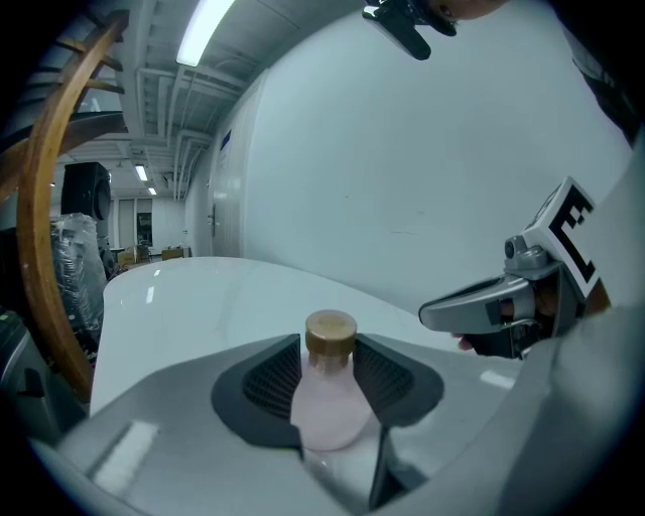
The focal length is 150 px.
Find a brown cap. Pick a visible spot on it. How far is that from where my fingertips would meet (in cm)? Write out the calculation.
Where the fingertips would meet: at (335, 329), depth ~ 11.0 cm
Brown cap: at (330, 336), depth ~ 7.8 cm
Forward = object depth - fingertip depth = 7.8 - 11.0 = -3.2 cm
Right of the fingertips ~ -0.5 cm
Down from the fingertips ~ -1.1 cm
Total distance = sqrt(forward**2 + right**2 + down**2) = sqrt((-3.2)**2 + (-0.5)**2 + (-1.1)**2) = 3.4 cm
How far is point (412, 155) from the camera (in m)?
0.279
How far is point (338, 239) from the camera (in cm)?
42.8
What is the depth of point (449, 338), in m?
0.206
